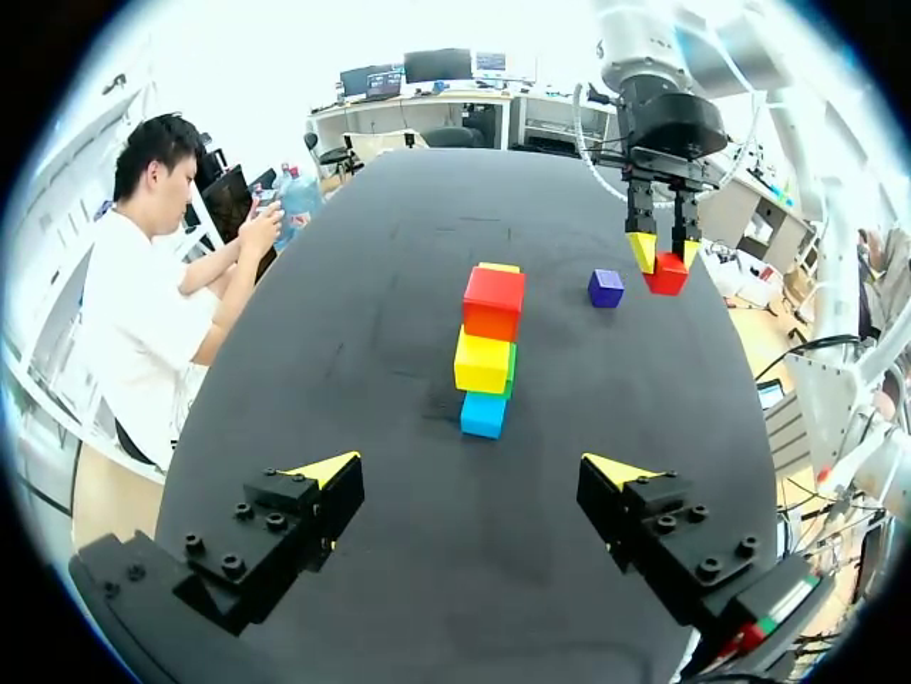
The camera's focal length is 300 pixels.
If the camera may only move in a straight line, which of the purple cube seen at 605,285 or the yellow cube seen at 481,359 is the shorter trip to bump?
The yellow cube

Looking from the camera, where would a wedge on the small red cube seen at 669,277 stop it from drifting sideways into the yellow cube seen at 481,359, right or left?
Left

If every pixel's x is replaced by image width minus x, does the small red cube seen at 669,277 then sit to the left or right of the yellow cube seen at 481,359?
Left

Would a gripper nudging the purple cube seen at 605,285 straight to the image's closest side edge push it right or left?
Right

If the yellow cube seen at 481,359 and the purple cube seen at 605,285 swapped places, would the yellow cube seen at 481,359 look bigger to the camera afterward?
No

